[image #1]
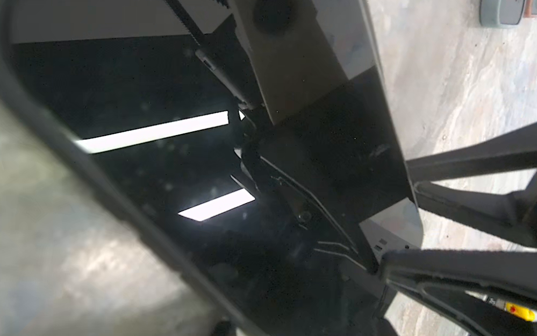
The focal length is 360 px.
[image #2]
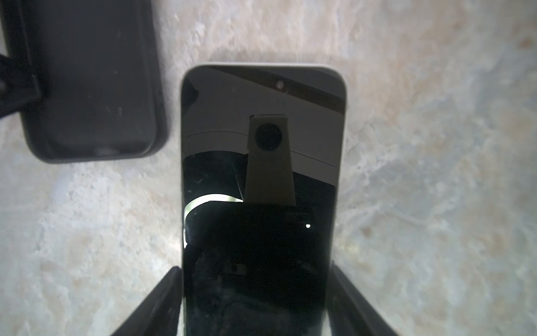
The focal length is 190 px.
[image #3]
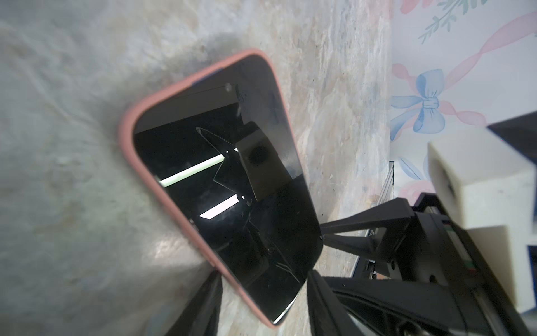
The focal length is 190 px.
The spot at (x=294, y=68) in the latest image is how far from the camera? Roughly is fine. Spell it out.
One hundred thirty-five millimetres
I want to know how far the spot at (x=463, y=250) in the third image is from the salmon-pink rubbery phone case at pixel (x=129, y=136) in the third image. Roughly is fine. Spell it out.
One hundred eighty-six millimetres
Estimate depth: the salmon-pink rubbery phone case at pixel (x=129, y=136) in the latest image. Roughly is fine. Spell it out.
Sixty-two millimetres
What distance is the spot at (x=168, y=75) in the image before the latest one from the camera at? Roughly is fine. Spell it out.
Ninety millimetres
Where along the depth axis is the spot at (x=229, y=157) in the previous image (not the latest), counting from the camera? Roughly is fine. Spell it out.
Eighty-four millimetres
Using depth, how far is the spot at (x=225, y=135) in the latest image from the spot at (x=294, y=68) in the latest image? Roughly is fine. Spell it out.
Eighty-four millimetres
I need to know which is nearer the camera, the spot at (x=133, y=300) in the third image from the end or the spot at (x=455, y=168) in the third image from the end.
The spot at (x=133, y=300) in the third image from the end
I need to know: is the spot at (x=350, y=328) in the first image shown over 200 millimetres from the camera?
No
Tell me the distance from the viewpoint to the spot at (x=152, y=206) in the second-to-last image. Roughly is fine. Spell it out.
Ninety-nine millimetres
